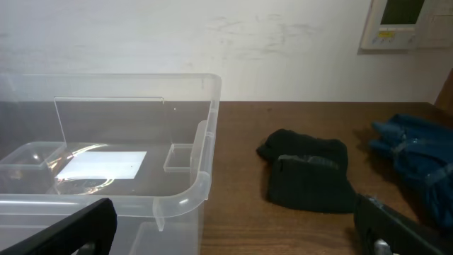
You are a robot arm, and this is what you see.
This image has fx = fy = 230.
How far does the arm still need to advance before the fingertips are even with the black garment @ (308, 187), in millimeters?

174 mm

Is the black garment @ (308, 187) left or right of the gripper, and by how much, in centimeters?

Right 11.2 cm

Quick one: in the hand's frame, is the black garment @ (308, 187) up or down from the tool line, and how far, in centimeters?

Down 13.0 cm

